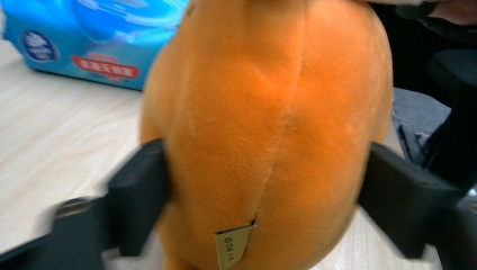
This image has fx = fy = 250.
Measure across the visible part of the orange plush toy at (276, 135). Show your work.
Real size: about 8.8 cm
Edge pixels: (142, 135), (384, 135)
Size in the image = 384 - 142 = 242 px
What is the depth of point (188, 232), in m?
0.078
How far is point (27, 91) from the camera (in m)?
0.219
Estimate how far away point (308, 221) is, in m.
0.069
